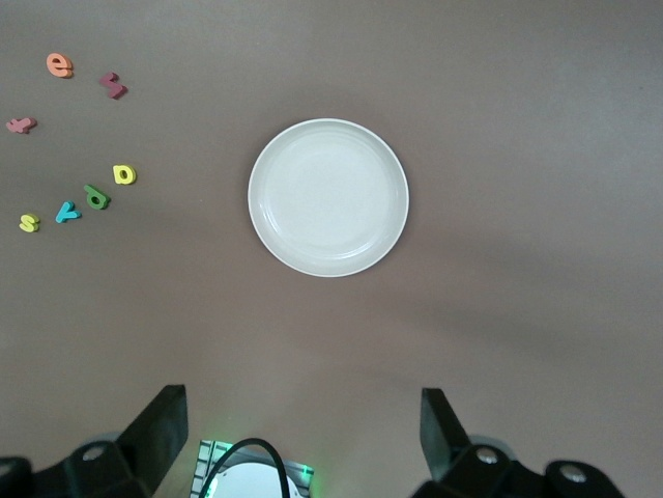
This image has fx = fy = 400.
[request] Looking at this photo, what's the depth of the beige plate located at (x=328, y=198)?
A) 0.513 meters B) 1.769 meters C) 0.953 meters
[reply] A
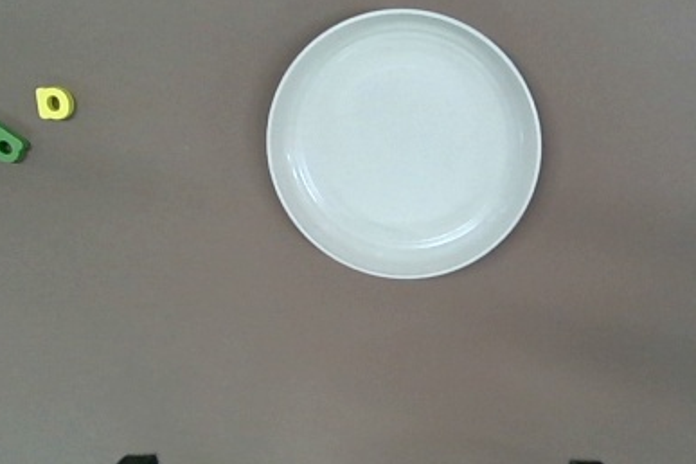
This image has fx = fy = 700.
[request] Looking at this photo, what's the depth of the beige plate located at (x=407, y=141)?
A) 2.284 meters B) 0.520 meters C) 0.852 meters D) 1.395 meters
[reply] B
